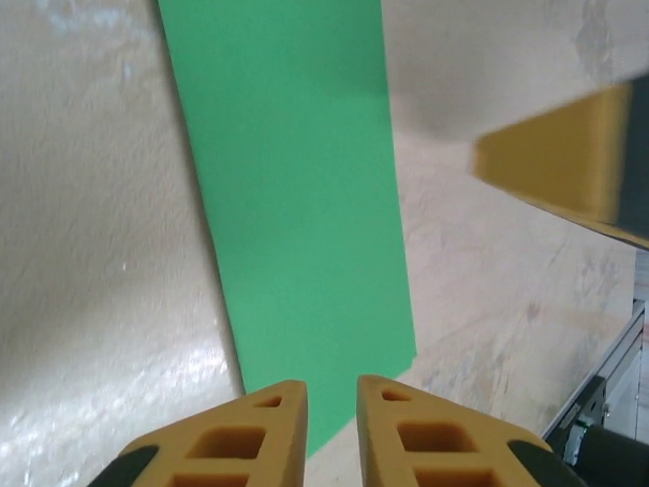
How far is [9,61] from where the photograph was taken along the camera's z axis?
95mm

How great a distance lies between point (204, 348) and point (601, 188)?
4.92 inches

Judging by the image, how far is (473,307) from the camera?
0.837 ft

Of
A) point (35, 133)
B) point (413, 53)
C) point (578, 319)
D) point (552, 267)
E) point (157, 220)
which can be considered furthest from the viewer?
point (578, 319)

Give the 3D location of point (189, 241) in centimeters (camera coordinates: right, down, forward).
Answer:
(-4.2, 0.0, 12.9)

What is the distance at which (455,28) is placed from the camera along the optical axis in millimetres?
212

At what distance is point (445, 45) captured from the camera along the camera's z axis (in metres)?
0.208

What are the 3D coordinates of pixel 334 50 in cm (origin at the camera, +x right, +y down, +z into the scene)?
(0.4, -7.4, 16.0)

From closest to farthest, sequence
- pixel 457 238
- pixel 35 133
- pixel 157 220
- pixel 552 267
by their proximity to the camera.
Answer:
1. pixel 35 133
2. pixel 157 220
3. pixel 457 238
4. pixel 552 267

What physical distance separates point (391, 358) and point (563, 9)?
0.286m

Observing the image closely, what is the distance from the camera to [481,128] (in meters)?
0.240

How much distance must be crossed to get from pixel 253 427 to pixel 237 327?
2.94 inches

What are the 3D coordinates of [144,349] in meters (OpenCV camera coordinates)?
(-0.053, 0.031, 0.123)

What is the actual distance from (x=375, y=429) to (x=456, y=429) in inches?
0.55

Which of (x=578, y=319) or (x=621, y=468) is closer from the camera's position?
(x=621, y=468)

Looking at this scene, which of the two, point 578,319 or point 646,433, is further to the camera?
point 646,433

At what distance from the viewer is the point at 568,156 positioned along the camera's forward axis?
4.43 inches

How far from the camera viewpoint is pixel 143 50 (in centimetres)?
11.4

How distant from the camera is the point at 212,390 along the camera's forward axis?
0.459 ft

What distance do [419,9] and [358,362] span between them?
0.540 feet

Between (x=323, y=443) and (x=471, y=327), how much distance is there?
12.5cm

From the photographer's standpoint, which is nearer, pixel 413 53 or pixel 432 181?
pixel 413 53

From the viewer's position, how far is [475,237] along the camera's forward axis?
0.248 metres
